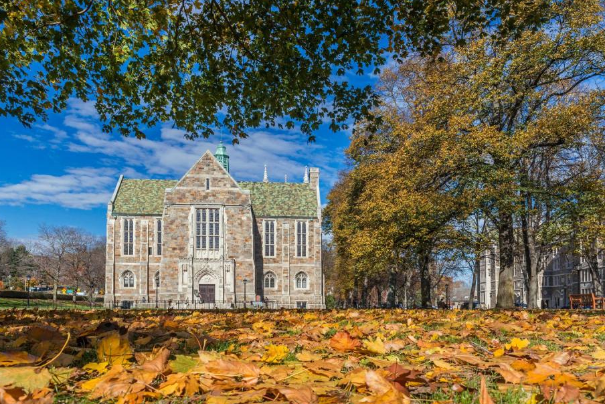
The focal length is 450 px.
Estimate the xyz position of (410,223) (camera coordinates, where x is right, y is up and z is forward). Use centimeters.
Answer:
(425, -83, 1774)

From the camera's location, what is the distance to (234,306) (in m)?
36.5

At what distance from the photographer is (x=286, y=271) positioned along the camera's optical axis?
45111mm

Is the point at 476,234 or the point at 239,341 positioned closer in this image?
the point at 239,341

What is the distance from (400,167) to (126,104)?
12.2 metres

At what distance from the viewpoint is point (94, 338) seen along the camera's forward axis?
124 inches

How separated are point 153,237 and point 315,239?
16.2 metres

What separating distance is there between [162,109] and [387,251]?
1156cm

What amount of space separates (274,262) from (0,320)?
39.7m

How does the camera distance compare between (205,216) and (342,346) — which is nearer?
(342,346)

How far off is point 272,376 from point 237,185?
3949 centimetres

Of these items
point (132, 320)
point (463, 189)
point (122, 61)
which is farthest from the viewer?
point (463, 189)

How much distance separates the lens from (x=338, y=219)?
32.1m

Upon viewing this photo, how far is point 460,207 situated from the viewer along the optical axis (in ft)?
57.0

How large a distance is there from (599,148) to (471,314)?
1540cm

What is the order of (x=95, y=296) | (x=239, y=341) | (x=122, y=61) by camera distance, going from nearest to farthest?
(x=239, y=341) → (x=122, y=61) → (x=95, y=296)

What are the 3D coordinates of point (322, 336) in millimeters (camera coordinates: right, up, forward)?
(195, -1288, 4322)

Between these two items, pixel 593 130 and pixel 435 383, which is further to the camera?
pixel 593 130

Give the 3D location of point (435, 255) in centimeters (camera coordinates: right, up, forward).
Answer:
(920, -373, 3125)

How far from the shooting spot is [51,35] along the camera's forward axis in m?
8.72

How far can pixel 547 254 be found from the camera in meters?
32.0

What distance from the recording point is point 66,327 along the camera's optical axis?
453 centimetres

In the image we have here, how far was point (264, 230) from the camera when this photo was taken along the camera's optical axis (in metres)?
46.0
